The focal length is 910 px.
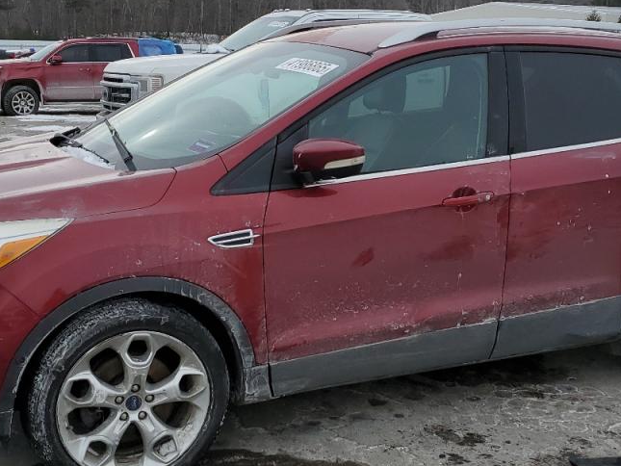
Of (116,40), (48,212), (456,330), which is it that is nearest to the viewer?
(48,212)

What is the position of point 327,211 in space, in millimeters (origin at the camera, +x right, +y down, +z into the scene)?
(70, -87, 3682)

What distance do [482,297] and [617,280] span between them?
82 centimetres

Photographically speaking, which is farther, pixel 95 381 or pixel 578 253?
pixel 578 253

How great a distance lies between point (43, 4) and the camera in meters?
78.8

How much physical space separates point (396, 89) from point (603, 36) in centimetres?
133

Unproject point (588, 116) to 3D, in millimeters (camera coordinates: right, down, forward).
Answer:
(1334, -555, 4371)

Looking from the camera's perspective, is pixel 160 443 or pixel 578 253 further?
pixel 578 253

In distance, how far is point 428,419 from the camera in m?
4.22

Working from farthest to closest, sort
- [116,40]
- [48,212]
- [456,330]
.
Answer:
[116,40]
[456,330]
[48,212]

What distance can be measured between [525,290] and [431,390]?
0.76 meters

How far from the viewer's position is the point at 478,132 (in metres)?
4.08

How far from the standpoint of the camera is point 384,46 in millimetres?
4001

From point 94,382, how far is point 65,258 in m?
0.48

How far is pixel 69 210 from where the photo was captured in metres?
3.34

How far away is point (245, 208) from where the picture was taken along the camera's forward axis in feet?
11.7

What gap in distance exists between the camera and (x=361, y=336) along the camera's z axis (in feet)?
12.6

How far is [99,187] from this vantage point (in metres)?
3.46

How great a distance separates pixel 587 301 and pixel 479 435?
0.88 metres

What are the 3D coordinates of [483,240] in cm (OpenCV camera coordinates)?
(77, 3, 401)

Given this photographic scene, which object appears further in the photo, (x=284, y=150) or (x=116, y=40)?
(x=116, y=40)

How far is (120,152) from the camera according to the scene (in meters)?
3.99

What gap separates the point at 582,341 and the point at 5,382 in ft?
8.97
